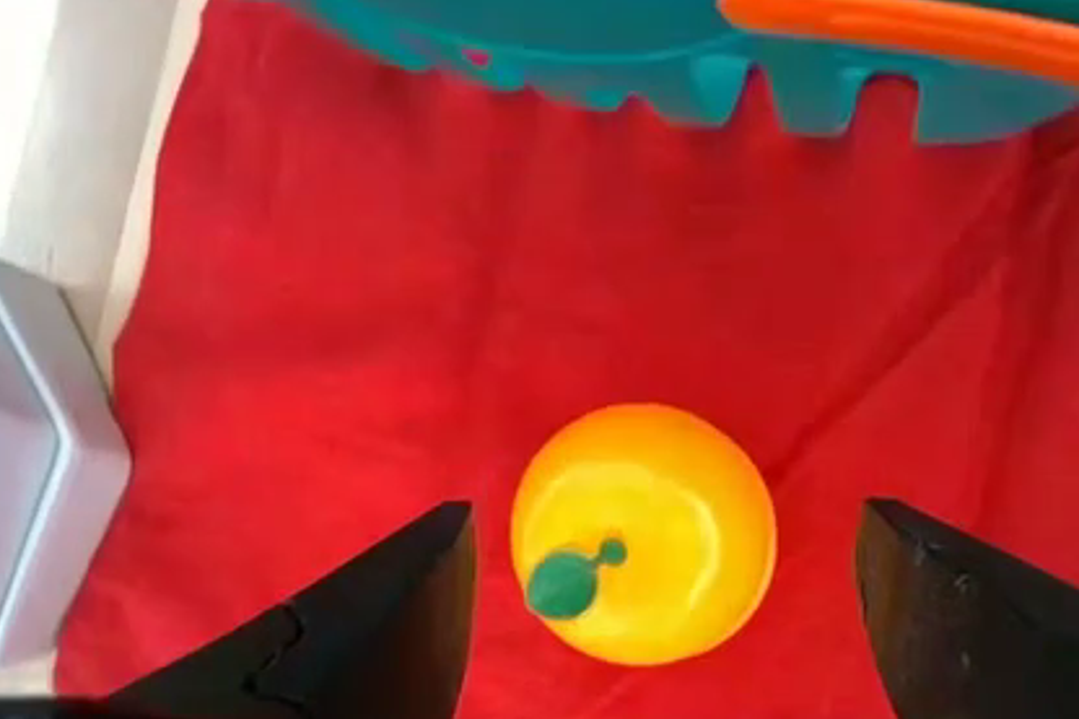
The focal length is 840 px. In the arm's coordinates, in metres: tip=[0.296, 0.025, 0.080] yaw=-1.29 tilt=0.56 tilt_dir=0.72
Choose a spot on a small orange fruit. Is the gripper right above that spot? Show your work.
Small orange fruit: at (641, 536)
Spot straight below the gripper: (691, 543)
Offset right in the picture ≈ -0.008 m
Offset up in the picture ≈ 0.001 m
Picture right, in the arm's axes = (cos(yaw), sin(yaw)) = (cos(-1.29), sin(-1.29)) = (0.277, -0.961)
Picture up, in the arm's axes = (-sin(yaw), cos(yaw)) = (0.961, 0.277)
Move = offset right * picture right + offset up * picture up = -0.008 * (0.277, -0.961) + 0.001 * (0.961, 0.277) = (-0.001, 0.008) m
Target = tip + move = (0.296, 0.025) + (-0.001, 0.008) = (0.295, 0.033) m
Distance to move = sqrt((-0.001)^2 + 0.008^2) = 0.008 m
Lined up (within 0.02 m)? 0.008 < 0.02, so yes
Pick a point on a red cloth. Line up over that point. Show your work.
Red cloth: at (385, 263)
Spot straight below the gripper: (691, 543)
Offset right in the picture ≈ -0.082 m
Offset up in the picture ≈ 0.072 m
Picture right, in the arm's axes = (cos(yaw), sin(yaw)) = (cos(-1.29), sin(-1.29)) = (0.277, -0.961)
Picture up, in the arm's axes = (-sin(yaw), cos(yaw)) = (0.961, 0.277)
Move = offset right * picture right + offset up * picture up = -0.082 * (0.277, -0.961) + 0.072 * (0.961, 0.277) = (0.046, 0.099) m
Target = tip + move = (0.296, 0.025) + (0.046, 0.099) = (0.342, 0.124) m
Distance to move = sqrt(0.046^2 + 0.099^2) = 0.109 m
Lined up to begin with (within 0.02 m)? 0.109 >= 0.02, so no
